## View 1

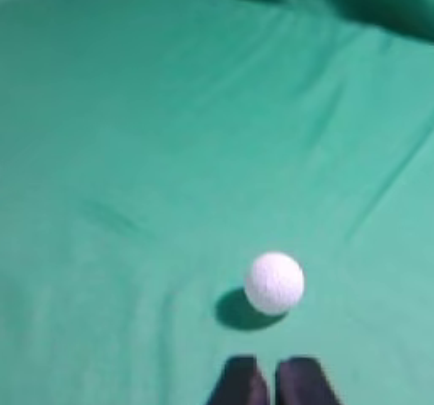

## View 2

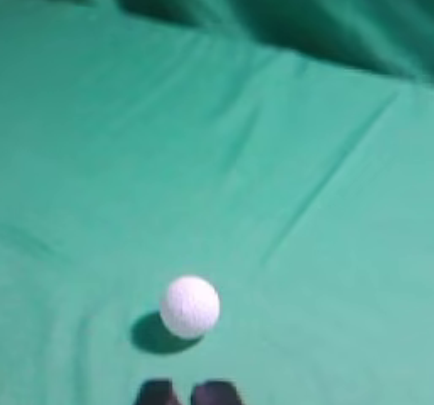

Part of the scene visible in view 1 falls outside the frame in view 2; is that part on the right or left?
left
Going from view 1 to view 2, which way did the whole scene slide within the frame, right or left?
left
